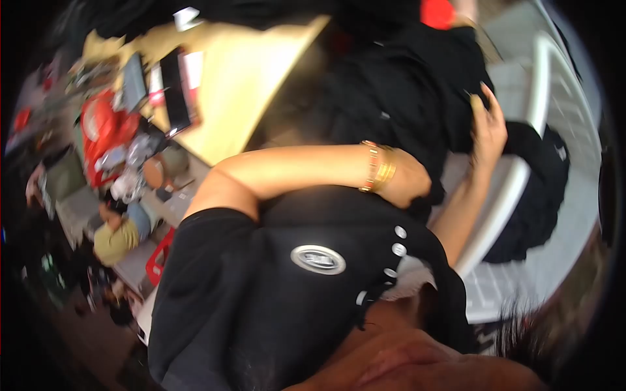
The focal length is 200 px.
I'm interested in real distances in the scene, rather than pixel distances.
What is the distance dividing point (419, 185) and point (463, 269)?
0.758 feet

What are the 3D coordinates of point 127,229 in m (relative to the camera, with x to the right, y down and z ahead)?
(-1.311, 0.229, 0.984)

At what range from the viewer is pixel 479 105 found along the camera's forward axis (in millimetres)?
185

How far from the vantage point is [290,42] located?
0.220m

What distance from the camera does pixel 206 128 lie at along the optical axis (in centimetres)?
30.0

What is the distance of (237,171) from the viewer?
247 millimetres

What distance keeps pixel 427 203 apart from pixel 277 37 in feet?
1.149

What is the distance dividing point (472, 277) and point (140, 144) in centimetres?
117.9

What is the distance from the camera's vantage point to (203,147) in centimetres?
31.9

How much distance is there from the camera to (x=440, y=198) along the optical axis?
324 mm

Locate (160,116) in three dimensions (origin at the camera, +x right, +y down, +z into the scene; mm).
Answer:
(-294, -161, 292)

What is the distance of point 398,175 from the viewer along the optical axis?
0.699ft

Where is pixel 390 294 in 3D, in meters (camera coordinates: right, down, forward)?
(0.074, 0.087, 0.155)

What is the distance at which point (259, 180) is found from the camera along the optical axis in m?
0.240

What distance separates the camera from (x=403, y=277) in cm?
16.7
